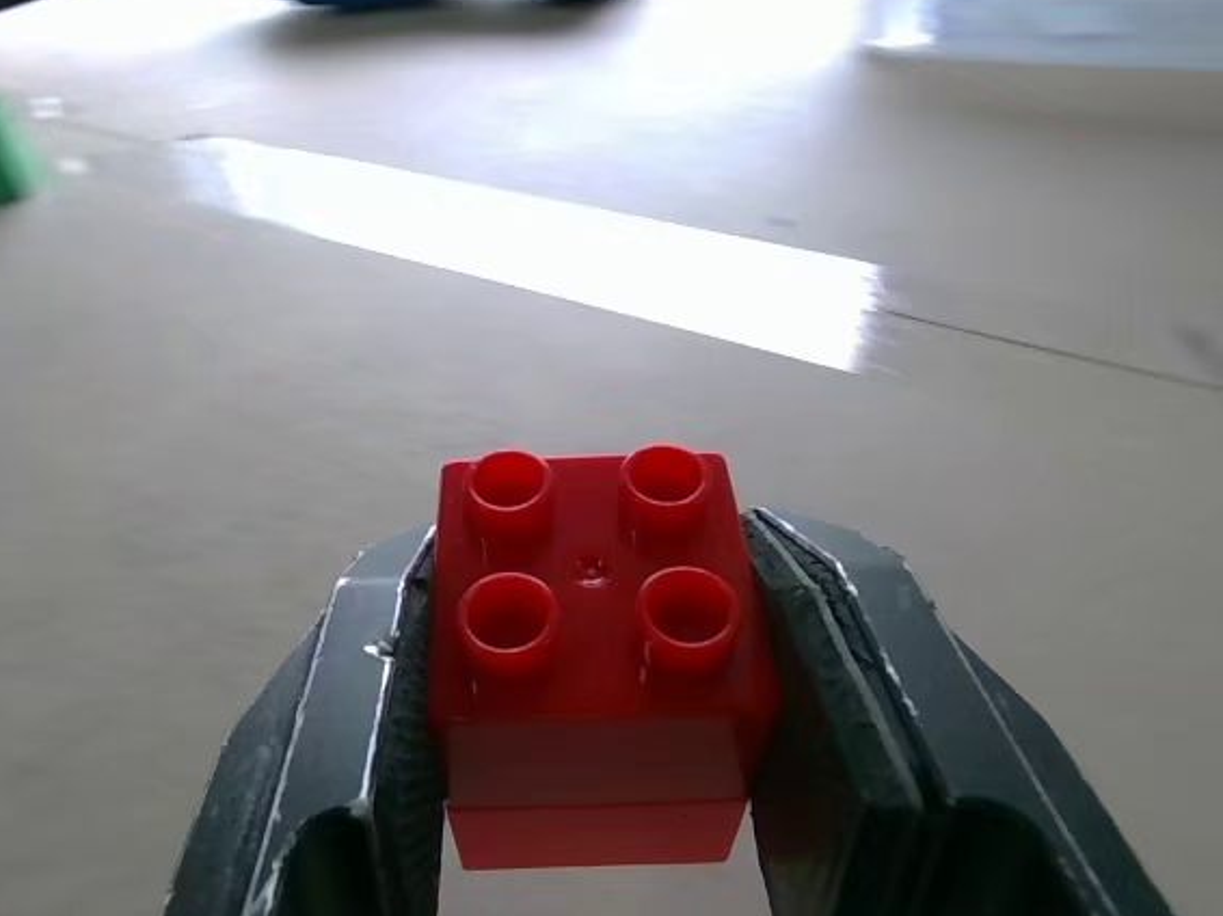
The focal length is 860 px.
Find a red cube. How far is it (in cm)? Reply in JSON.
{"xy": [595, 649], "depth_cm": 7.5}
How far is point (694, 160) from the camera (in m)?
0.344
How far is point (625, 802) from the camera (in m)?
0.080
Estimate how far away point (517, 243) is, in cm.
31.0
